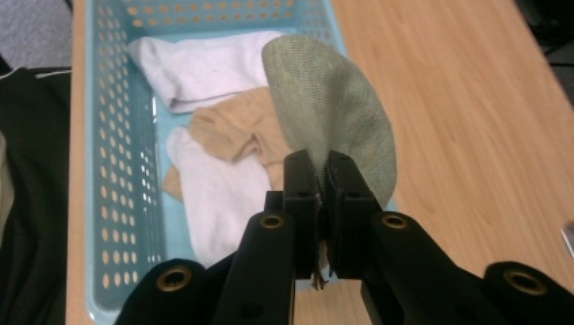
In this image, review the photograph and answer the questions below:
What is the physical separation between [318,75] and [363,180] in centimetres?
5.1

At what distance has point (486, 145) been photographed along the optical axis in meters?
0.352

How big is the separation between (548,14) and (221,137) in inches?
69.65

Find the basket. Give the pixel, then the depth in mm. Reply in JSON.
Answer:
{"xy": [118, 168], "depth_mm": 238}

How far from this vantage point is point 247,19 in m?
0.337

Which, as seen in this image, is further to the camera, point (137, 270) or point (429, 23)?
point (429, 23)

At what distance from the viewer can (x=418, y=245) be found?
0.063 meters

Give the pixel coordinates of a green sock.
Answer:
(336,113)

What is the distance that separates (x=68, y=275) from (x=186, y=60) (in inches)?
9.00

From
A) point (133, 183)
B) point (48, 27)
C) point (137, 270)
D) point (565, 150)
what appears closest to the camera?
point (137, 270)

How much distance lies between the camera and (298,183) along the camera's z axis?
87 mm

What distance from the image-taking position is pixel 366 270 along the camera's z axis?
79mm

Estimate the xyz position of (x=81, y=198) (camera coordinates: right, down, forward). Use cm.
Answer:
(-18.6, 3.3, 26.5)

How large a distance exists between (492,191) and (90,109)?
400 millimetres

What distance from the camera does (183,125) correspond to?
0.298m

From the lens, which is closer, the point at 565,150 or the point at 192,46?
the point at 192,46

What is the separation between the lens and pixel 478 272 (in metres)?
0.298

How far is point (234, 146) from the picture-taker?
0.896ft

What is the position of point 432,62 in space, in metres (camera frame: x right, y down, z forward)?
(0.194, -0.132, 0.390)
